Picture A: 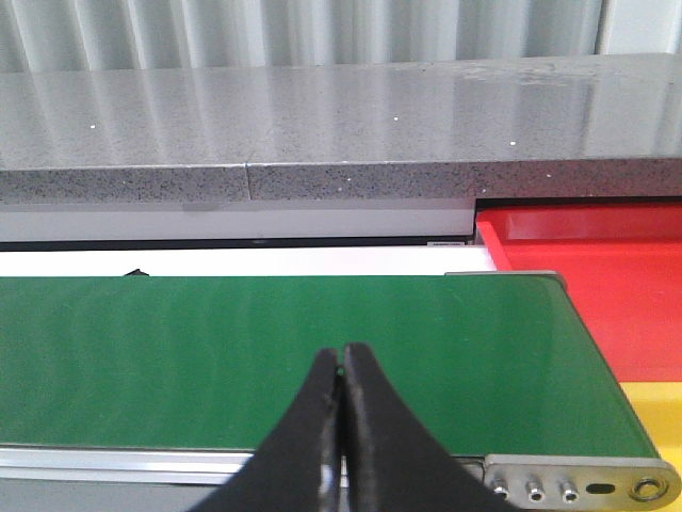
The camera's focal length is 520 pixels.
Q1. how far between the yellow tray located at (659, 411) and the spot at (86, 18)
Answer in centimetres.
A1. 103.0cm

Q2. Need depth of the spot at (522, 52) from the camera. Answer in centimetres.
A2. 95.6cm

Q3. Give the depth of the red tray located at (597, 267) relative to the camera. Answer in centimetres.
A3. 49.3cm

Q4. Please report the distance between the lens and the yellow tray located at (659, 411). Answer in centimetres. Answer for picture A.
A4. 30.4cm

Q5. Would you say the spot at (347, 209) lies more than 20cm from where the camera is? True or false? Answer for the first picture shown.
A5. true

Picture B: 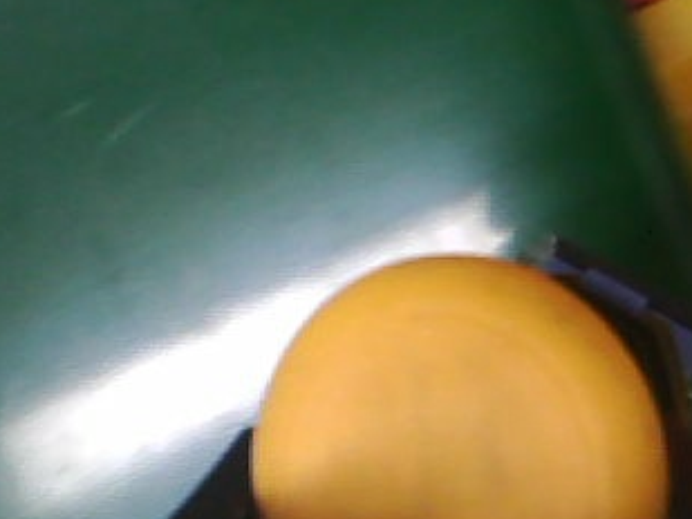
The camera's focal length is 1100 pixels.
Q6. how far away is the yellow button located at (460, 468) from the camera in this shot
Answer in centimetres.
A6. 9.7cm

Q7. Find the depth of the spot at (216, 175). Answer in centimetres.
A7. 20.9cm

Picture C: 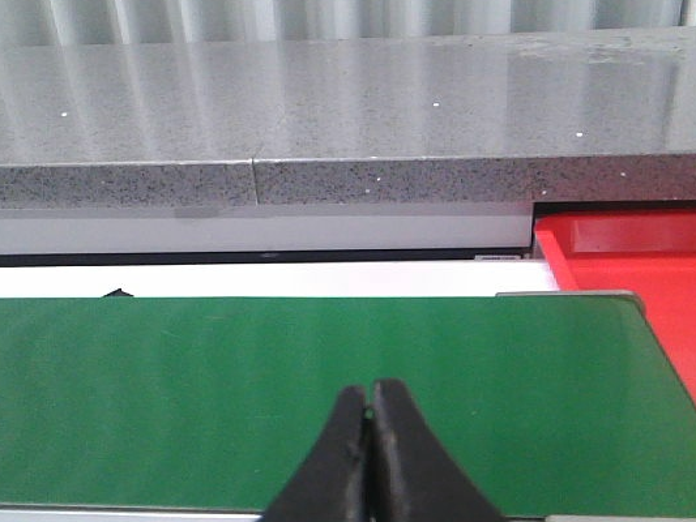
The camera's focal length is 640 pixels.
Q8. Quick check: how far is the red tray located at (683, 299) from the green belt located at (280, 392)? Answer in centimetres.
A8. 33.2cm

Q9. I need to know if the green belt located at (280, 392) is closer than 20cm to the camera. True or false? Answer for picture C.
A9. false

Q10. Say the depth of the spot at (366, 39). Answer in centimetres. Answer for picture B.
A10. 20.2cm

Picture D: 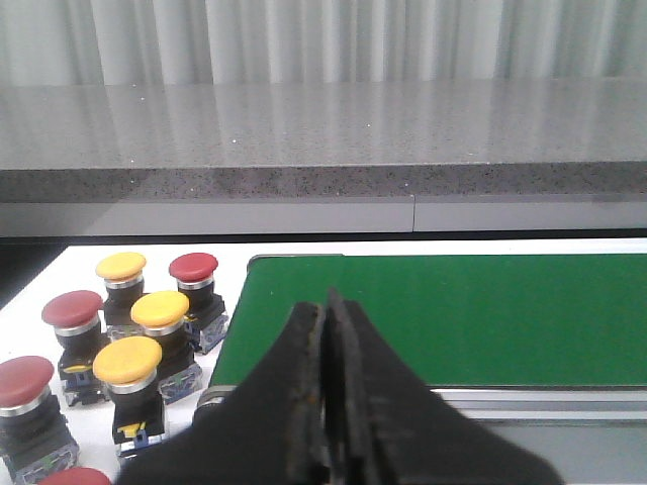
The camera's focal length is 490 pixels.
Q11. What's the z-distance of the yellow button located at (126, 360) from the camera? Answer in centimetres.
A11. 29.0cm

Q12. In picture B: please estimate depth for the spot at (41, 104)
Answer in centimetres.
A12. 21.5cm

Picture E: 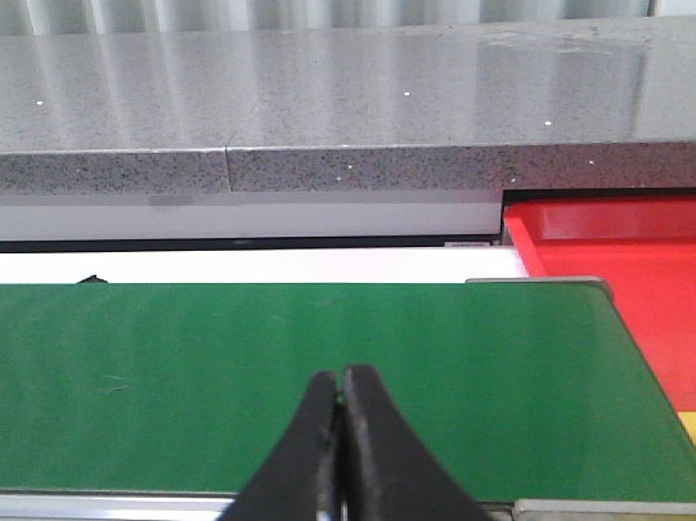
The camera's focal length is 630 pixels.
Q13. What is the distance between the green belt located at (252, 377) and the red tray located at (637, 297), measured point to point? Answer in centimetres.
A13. 31.1cm

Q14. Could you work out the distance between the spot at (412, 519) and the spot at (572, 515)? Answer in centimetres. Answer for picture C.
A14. 17.9cm

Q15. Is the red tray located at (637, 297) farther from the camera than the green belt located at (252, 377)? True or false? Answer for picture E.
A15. true

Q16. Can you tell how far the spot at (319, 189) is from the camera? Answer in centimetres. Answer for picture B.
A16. 20.5cm

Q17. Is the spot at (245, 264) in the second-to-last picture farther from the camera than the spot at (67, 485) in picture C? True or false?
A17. true

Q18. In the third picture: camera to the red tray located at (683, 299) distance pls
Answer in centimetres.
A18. 47.2cm

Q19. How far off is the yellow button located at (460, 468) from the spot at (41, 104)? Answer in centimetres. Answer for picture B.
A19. 14.5cm

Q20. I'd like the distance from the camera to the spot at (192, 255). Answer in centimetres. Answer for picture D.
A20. 40.8cm

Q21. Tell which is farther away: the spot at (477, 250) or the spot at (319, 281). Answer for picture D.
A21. the spot at (477, 250)

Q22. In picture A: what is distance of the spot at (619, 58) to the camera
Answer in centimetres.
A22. 92.3cm

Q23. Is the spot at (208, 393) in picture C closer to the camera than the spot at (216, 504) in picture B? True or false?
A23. false

